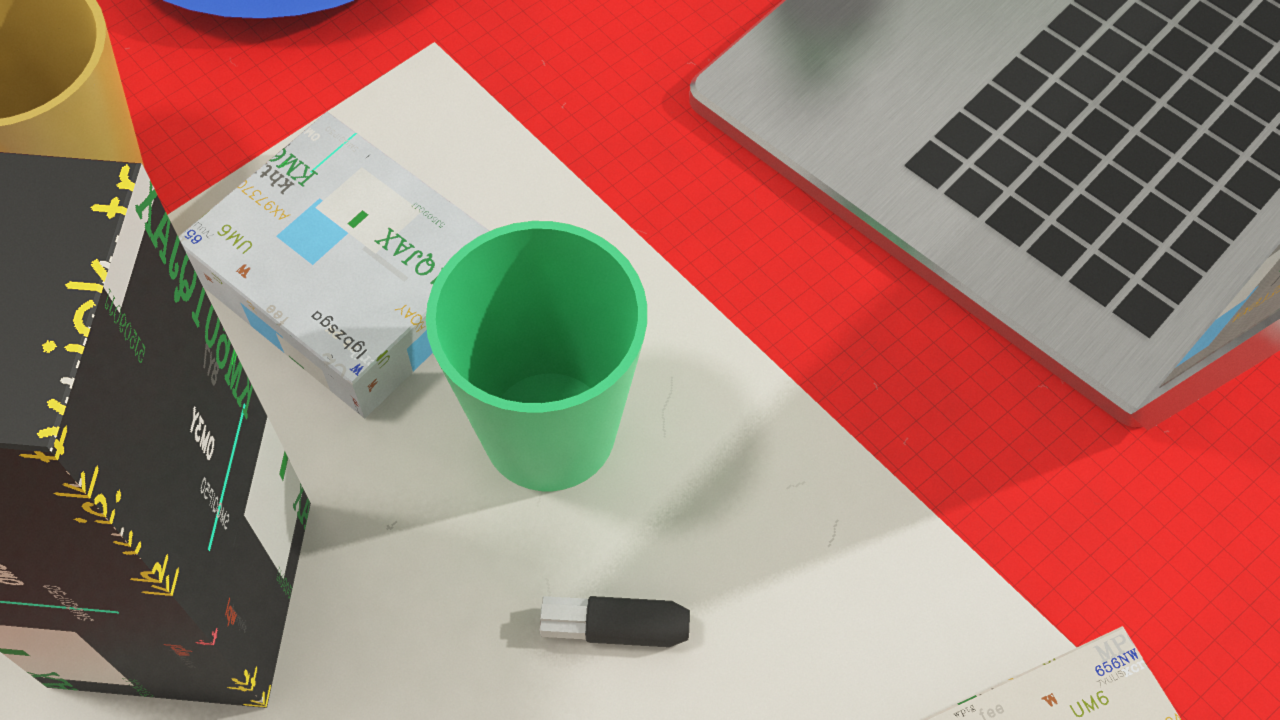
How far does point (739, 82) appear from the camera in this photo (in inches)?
22.28

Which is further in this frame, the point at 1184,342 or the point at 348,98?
the point at 348,98

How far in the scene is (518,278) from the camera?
1.528 feet

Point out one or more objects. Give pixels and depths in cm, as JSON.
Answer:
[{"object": "plug", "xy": [615, 620], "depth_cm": 46.0}]

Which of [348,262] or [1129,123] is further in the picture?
[1129,123]

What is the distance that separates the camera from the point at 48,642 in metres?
0.411

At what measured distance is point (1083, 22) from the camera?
22.88 inches

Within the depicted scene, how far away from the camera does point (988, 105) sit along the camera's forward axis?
56.1 centimetres

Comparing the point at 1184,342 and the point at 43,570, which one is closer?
the point at 43,570

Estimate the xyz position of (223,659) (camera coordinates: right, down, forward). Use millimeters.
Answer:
(-120, 86, 410)

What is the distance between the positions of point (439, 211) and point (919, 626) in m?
0.222

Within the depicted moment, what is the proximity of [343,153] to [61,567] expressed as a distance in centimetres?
22.2

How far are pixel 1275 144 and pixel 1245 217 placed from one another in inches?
1.53

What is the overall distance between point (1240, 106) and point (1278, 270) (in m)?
0.111

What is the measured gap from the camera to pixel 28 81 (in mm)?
532

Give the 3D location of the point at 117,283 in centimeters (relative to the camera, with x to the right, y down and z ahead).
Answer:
(-11.3, -1.7, 31.0)

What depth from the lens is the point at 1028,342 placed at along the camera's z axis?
515 millimetres

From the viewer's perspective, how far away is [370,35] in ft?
1.938
